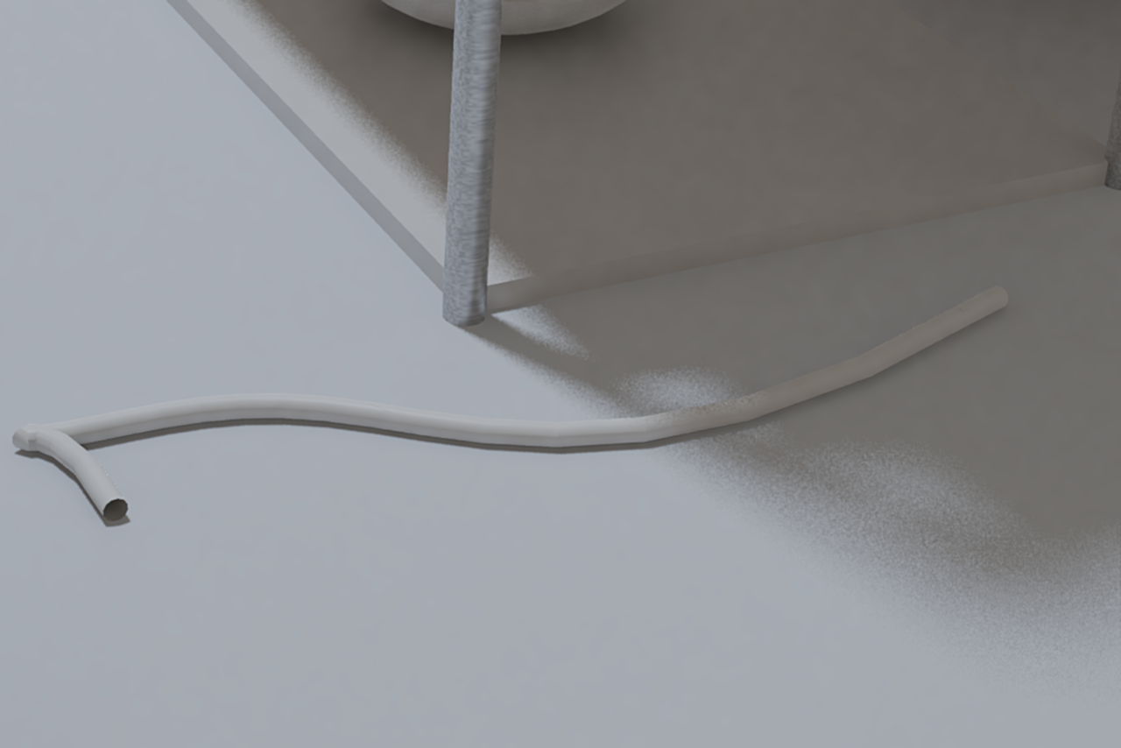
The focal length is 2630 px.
- What's the z-distance of the spot at pixel [843, 364] from the camera? Answer in centimeters.
- Around 69.0 cm.
- What's the distance to the spot at pixel [423, 239] from the camera position? Answer in centimeters.
- It's about 73.3 cm away.
- How far apart are the spot at pixel [752, 37] and the spot at pixel [843, 364] in real space, point to point? Answer in centimeters.
- My estimate is 20.9 cm.
- Determine whether the spot at pixel [191, 220] or the spot at pixel [752, 37] is closer to the camera.
- Pretty sure it's the spot at pixel [191, 220].
